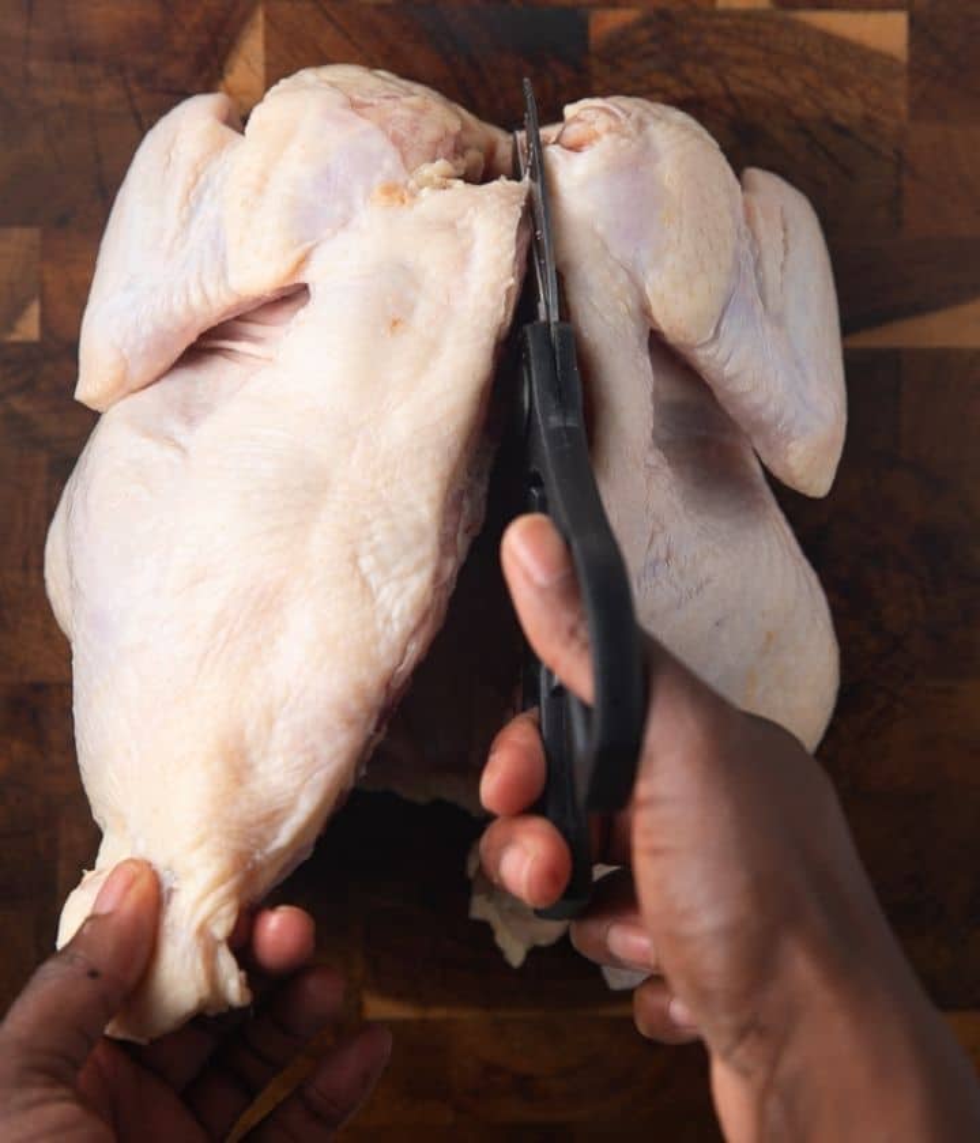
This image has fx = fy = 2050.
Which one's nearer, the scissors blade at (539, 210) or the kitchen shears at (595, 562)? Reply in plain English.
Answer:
Of the kitchen shears at (595, 562) and the scissors blade at (539, 210), the one nearer the lens is the kitchen shears.
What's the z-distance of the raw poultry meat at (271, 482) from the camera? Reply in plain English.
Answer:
The camera sees the raw poultry meat at (271, 482) at a depth of 532 mm.
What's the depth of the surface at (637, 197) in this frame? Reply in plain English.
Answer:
The image puts the surface at (637, 197) at a depth of 573 mm.
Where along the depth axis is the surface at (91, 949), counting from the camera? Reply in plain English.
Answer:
From the lens, the surface at (91, 949) is about 512 mm away.
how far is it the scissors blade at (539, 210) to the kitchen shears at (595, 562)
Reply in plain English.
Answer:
The direct distance between the scissors blade at (539, 210) and the kitchen shears at (595, 562) works out to 135 mm.
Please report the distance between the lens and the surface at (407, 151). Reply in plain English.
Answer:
In this image, the depth of the surface at (407, 151) is roughly 568 mm.
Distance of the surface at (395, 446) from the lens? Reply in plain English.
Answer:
The surface at (395, 446) appears at a camera distance of 535 mm.
